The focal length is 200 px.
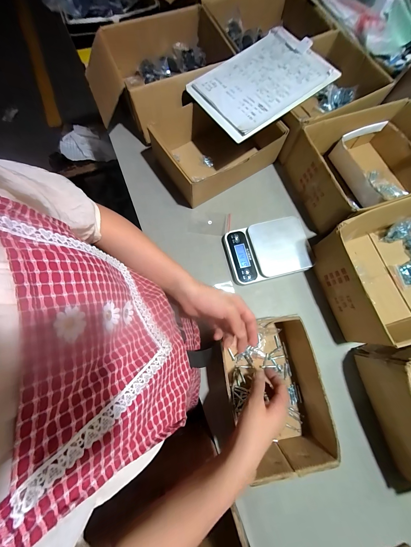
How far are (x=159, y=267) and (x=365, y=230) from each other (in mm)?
525

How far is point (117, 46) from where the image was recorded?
1.873ft

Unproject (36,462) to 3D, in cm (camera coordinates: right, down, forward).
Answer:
(-11.4, 12.8, 13.5)

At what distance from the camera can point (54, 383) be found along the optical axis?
152 millimetres

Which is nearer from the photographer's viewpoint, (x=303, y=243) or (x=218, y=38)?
(x=303, y=243)

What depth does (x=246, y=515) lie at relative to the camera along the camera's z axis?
1.360 feet

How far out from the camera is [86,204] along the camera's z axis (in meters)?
0.283

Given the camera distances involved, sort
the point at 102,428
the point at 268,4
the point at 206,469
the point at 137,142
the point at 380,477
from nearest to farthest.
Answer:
the point at 102,428, the point at 206,469, the point at 380,477, the point at 137,142, the point at 268,4

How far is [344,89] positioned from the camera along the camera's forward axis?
0.604 meters

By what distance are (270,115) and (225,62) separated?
19.6 centimetres

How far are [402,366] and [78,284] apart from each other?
1.693 ft

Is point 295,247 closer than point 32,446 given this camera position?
No

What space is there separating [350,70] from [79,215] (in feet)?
2.764

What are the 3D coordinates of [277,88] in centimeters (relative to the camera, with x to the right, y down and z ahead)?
(17.6, -45.7, 49.5)

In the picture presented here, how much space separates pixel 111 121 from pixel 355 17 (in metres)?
0.759

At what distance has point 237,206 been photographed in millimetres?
547

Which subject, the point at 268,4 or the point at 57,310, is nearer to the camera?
the point at 57,310

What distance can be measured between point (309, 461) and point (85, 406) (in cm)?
39.8

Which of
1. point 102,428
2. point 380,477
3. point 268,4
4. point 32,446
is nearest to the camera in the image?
point 32,446

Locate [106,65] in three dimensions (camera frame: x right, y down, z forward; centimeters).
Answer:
(-29.3, -61.9, 59.4)

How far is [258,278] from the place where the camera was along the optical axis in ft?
1.604

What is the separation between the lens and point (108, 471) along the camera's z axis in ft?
0.553

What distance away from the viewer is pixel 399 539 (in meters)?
0.378
